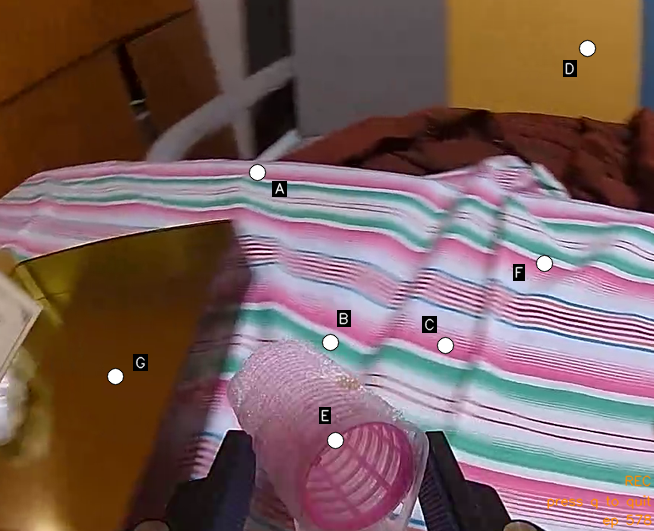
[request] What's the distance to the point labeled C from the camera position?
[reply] 28.8 centimeters
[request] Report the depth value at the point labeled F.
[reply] 33.1 centimeters
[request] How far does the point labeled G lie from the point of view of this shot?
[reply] 32.6 centimeters
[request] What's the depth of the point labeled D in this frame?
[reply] 69.0 centimeters
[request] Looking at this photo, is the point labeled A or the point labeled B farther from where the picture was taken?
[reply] The point labeled A
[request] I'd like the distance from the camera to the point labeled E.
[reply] 9.8 centimeters
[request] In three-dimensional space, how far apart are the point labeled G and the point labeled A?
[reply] 29.0 centimeters
